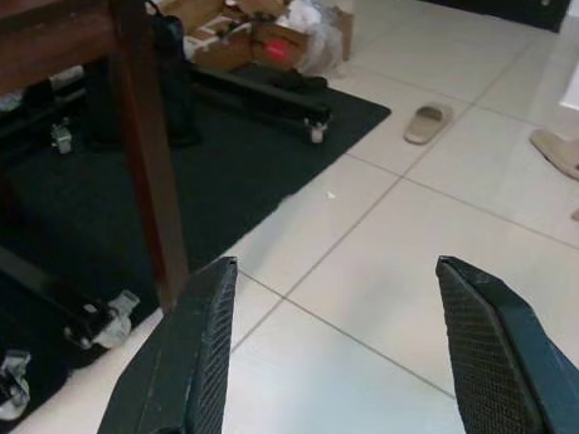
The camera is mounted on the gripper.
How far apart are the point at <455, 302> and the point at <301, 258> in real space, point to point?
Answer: 1.001 m
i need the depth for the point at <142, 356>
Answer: 0.088 m
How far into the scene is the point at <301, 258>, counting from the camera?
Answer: 1.100 m
